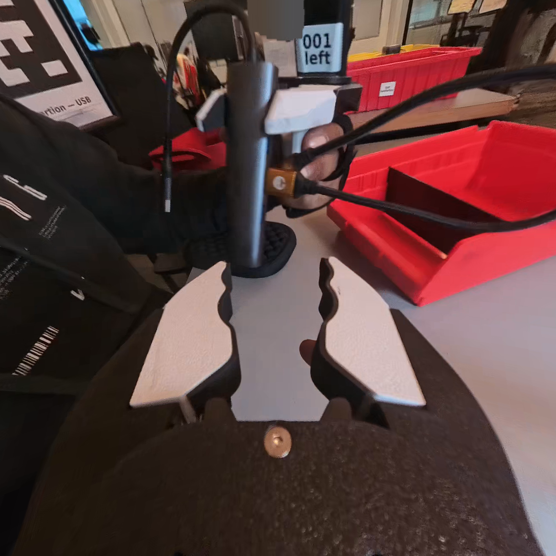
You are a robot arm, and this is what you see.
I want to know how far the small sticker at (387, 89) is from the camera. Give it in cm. approx. 66.8 cm
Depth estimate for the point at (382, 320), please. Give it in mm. approx. 86 mm
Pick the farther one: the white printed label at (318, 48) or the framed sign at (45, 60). the framed sign
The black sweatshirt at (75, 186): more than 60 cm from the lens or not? nope
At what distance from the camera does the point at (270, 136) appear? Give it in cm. approx. 12.7 cm
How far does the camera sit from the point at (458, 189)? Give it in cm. approx. 42.3 cm
